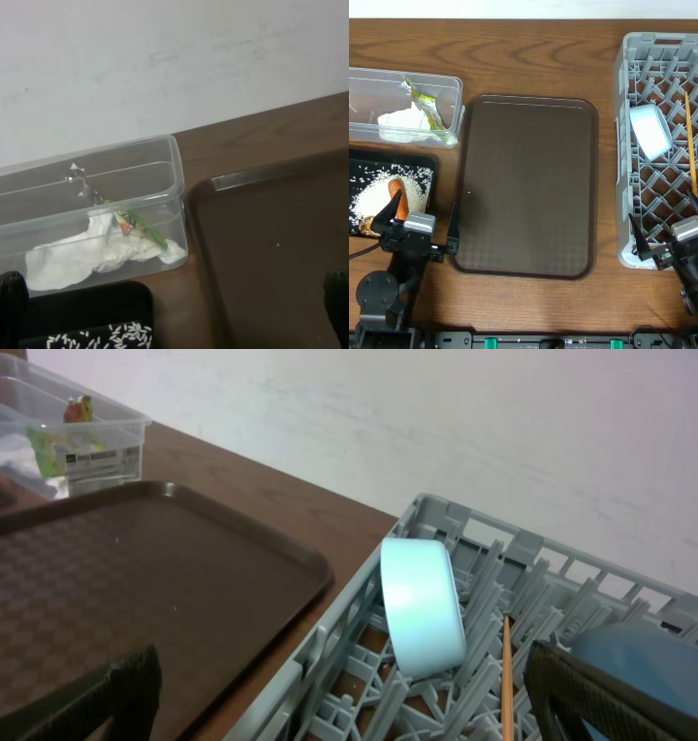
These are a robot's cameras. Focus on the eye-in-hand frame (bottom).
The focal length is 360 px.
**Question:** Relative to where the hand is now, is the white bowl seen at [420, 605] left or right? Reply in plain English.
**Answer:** Should be right.

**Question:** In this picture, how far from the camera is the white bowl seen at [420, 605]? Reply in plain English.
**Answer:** The camera is 242 mm from the white bowl seen at [420, 605].

